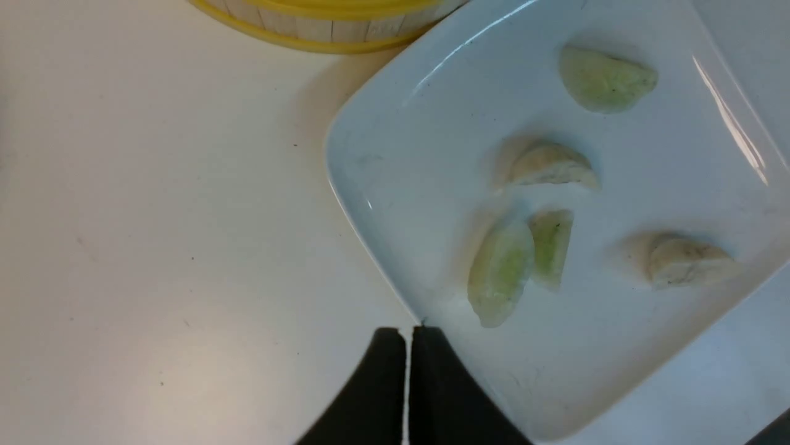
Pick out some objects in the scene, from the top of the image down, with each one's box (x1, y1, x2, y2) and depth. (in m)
white square plate: [326, 0, 790, 441]; 0.320 m
banana slice: [559, 46, 658, 114]; 0.321 m
banana slice: [510, 143, 600, 190]; 0.312 m
banana slice: [530, 210, 573, 292]; 0.323 m
banana slice: [468, 217, 534, 328]; 0.311 m
banana slice: [649, 237, 738, 289]; 0.325 m

